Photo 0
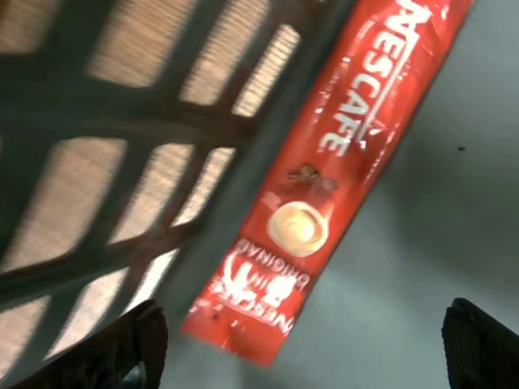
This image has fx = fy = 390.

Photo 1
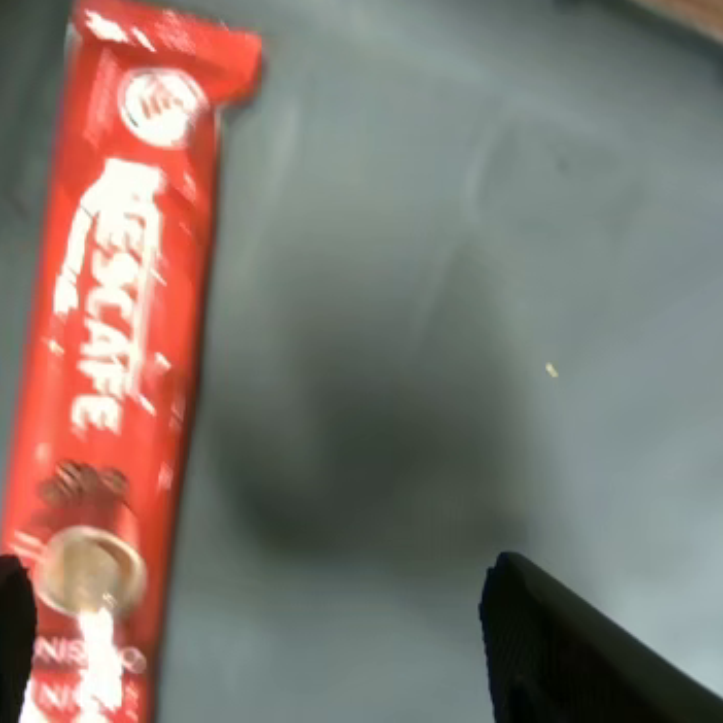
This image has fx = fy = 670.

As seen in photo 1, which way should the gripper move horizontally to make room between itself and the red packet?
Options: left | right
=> right
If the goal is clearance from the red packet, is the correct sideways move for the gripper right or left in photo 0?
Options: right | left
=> left
